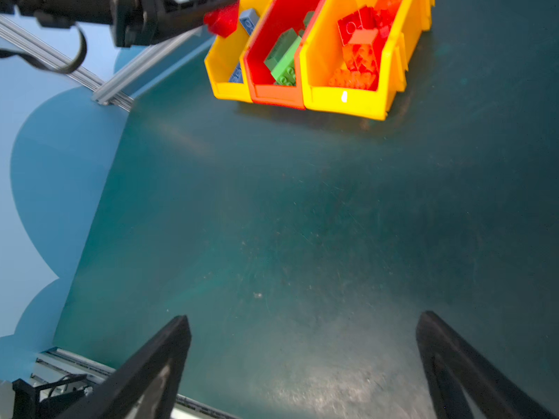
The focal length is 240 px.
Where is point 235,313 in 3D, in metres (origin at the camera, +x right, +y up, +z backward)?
(-0.058, -0.131, -0.332)

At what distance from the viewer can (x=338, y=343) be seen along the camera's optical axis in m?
0.248

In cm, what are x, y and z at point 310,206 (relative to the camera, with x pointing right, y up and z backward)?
(4.2, 0.5, -31.2)

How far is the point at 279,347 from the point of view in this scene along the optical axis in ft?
0.929

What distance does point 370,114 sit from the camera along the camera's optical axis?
26.8 cm

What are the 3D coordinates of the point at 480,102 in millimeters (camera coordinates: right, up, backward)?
(213, 106, -231)

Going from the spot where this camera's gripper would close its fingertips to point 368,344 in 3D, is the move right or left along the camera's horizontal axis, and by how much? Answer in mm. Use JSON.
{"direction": "right", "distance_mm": 83}

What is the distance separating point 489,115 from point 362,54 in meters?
0.156

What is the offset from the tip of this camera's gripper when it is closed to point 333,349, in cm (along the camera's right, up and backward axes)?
(5.2, -9.1, -15.3)

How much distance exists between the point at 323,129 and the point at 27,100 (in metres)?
0.826

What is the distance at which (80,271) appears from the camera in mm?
640

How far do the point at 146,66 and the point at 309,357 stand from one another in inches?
30.36

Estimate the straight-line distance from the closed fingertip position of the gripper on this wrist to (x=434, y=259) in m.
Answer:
0.190

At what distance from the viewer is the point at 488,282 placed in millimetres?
193

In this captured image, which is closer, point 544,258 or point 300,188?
point 544,258

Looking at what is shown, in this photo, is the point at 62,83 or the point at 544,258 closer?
the point at 544,258

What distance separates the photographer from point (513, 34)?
0.229 metres

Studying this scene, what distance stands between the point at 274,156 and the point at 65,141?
70.2 centimetres

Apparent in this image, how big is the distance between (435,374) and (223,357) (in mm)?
301

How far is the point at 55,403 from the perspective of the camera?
0.415 m

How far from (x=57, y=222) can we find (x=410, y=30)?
0.887m

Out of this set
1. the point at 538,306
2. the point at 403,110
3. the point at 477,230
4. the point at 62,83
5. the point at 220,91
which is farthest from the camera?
the point at 62,83

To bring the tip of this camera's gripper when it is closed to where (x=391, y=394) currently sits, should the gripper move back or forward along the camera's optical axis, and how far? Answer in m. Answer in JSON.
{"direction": "forward", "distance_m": 0.116}

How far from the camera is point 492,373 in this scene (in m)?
0.063

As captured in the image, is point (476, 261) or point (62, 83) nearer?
point (476, 261)

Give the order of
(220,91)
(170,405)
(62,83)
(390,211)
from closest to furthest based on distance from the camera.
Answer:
1. (170,405)
2. (390,211)
3. (220,91)
4. (62,83)

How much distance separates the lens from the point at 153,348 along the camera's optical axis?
84 millimetres
